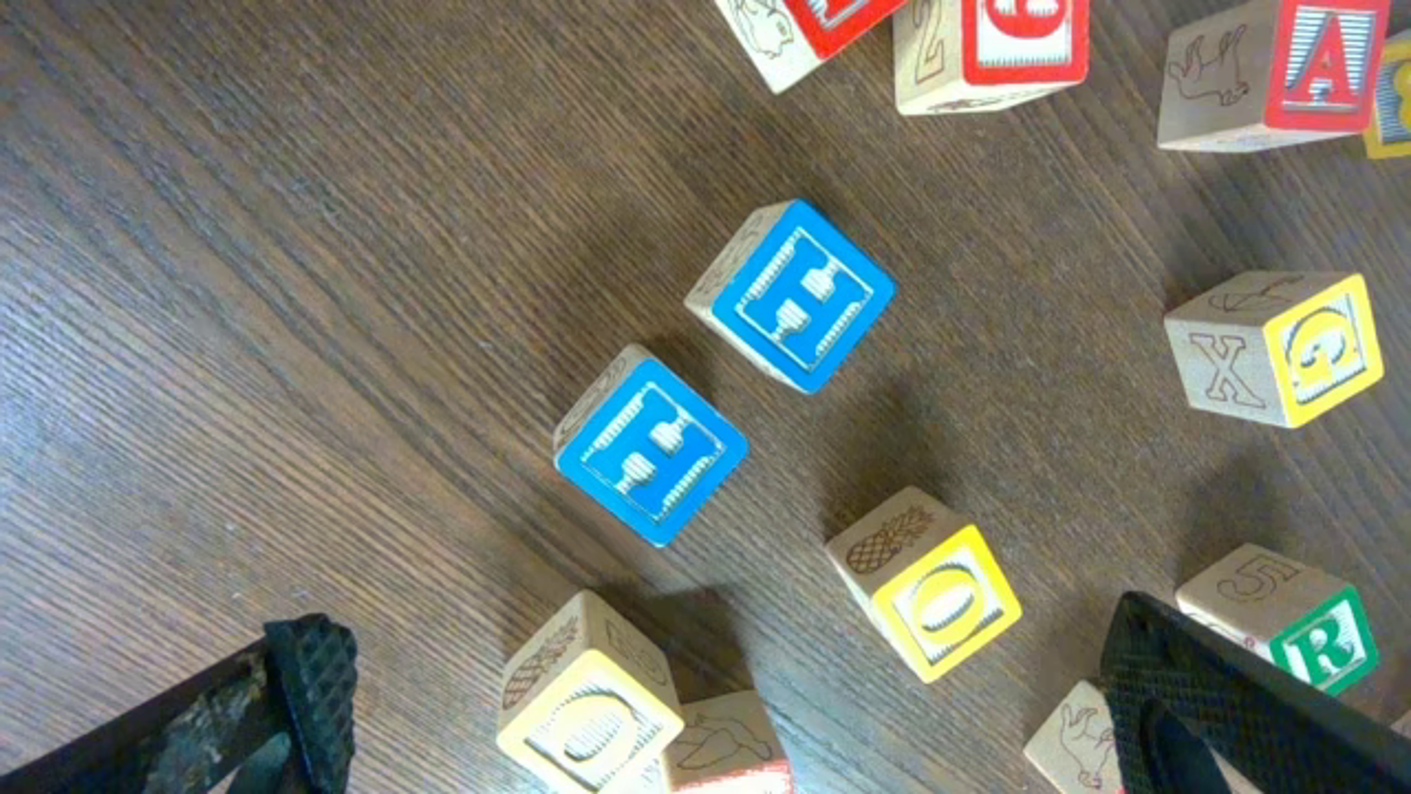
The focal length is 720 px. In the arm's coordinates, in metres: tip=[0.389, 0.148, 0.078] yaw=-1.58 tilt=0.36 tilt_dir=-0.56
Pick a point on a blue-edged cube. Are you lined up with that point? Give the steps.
Blue-edged cube: pixel (649, 448)
Going straight down, the gripper lands at: (649, 518)
Error right in the image ≈ 0.000 m
Error up in the image ≈ 0.015 m
Image right, in the arm's axes = (cos(yaw), sin(yaw)) = (cos(-1.58), sin(-1.58)) = (-0.009, -1.000)
Image up, in the arm's axes = (-sin(yaw), cos(yaw)) = (1.000, -0.009)
Move = error right × image right + error up × image up = 0.000 × (-0.009, -1.000) + 0.015 × (1.000, -0.009) = (0.015, 0.000) m
New position = tip + move = (0.389, 0.148) + (0.015, 0.000) = (0.404, 0.148) m
Distance to move = √(0.015² + 0.000²) = 0.015 m
Lined up (within 0.02 m)? 0.015 < 0.02, so yes
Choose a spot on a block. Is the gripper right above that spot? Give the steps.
Block: pixel (790, 296)
Going straight down, the gripper lands at: (649, 518)
Error right in the image ≈ 0.030 m
Error up in the image ≈ 0.046 m
Image right, in the arm's axes = (cos(yaw), sin(yaw)) = (cos(-1.58), sin(-1.58)) = (-0.009, -1.000)
Image up, in the arm's axes = (-sin(yaw), cos(yaw)) = (1.000, -0.009)
Move = error right × image right + error up × image up = 0.030 × (-0.009, -1.000) + 0.046 × (1.000, -0.009) = (0.046, -0.030) m
New position = tip + move = (0.389, 0.148) + (0.046, -0.030) = (0.435, 0.118) m
Distance to move = √(0.046² + (-0.030)²) = 0.055 m
Lined up (within 0.02 m)? 0.055 ≥ 0.02, so no
